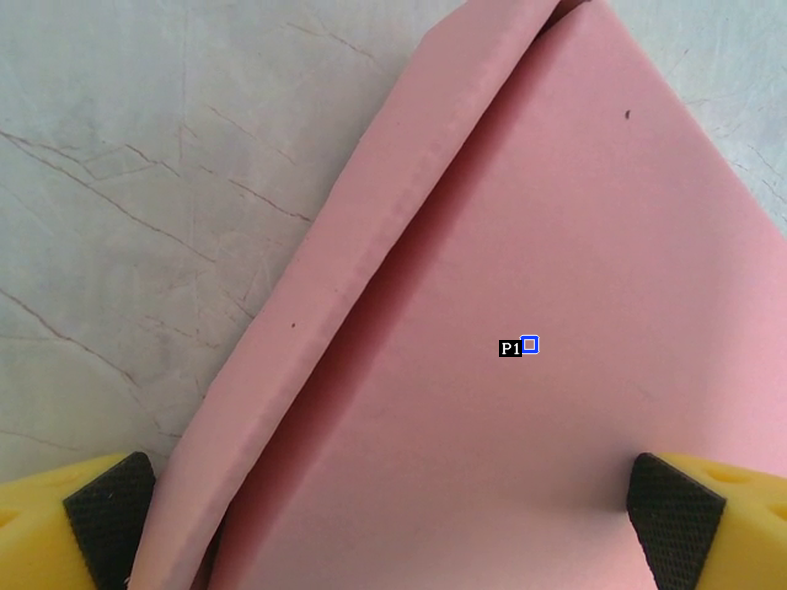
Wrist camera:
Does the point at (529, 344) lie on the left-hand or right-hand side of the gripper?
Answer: right
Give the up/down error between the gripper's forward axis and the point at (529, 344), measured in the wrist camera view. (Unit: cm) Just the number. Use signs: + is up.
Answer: +3
